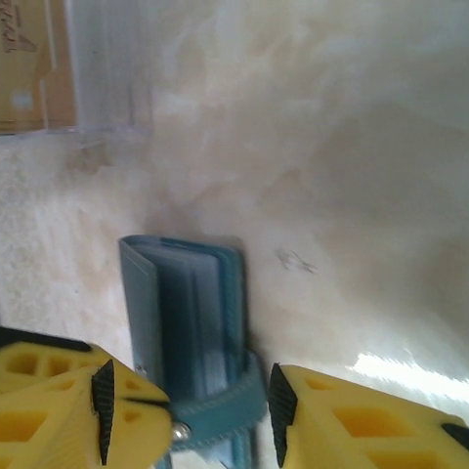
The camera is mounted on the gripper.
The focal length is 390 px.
The remaining forward travel before the fingers are even with the wallet is 0.067 meters.
The sideways correction needed to align the end effector with the wallet is 0.003 meters left.
